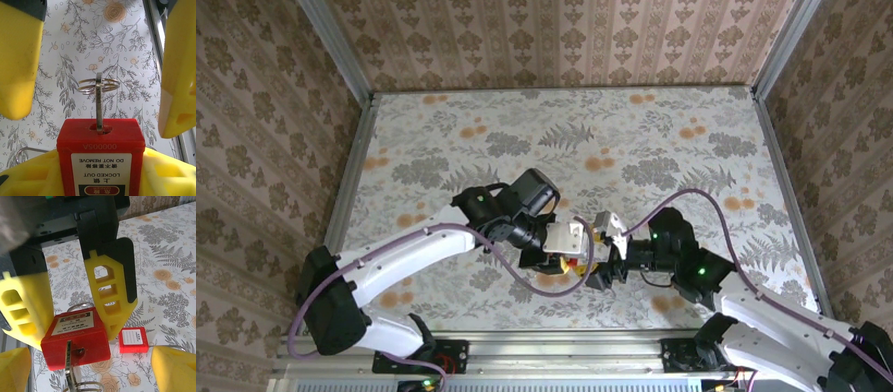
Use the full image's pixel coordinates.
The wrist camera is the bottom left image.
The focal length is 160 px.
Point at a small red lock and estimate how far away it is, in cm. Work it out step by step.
Pixel: (132, 339)
Edges: (118, 340), (147, 339)
Span in the image = √((147 - 118)² + (340 - 339)²) = 29 px
Actual span ≈ 4.5 cm
Distance = focal length × actual span / span in the image = 160 × 4.5 / 29 = 24.8 cm
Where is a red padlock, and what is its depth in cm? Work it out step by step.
Pixel: (74, 339)
Edges: (40, 345), (105, 332)
Span in the image = √((105 - 40)² + (345 - 332)²) = 66 px
Actual span ≈ 3.7 cm
Distance = focal length × actual span / span in the image = 160 × 3.7 / 66 = 9.0 cm
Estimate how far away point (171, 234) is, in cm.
50.6
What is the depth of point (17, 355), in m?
0.079
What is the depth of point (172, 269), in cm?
39.0
